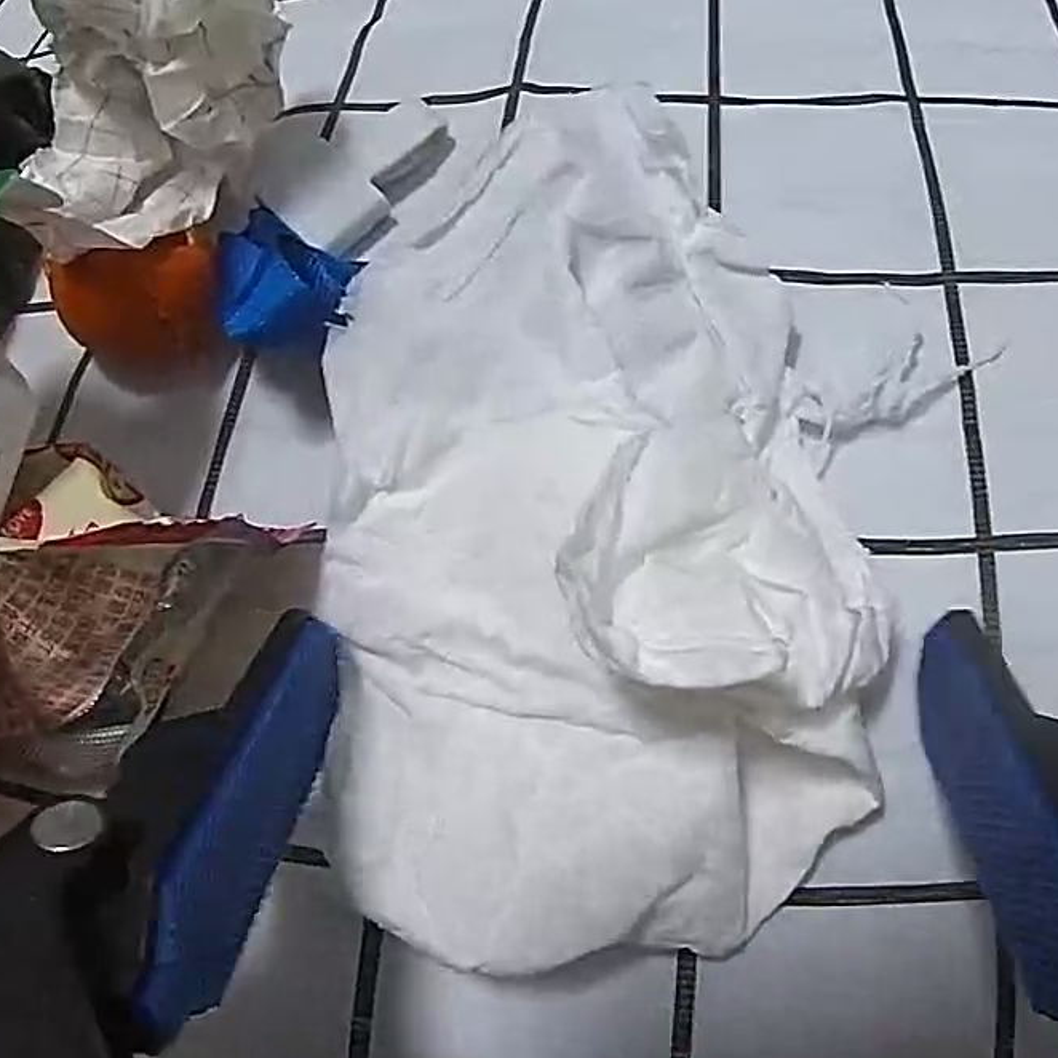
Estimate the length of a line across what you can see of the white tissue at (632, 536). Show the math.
Actual span ≈ 6.7 cm
Edges: (330, 528), (857, 542)
Apparent span = √((857 - 330)² + (542 - 528)²) = 527 px
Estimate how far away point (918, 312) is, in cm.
15.1
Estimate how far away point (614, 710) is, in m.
0.108
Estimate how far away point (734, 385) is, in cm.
12.7
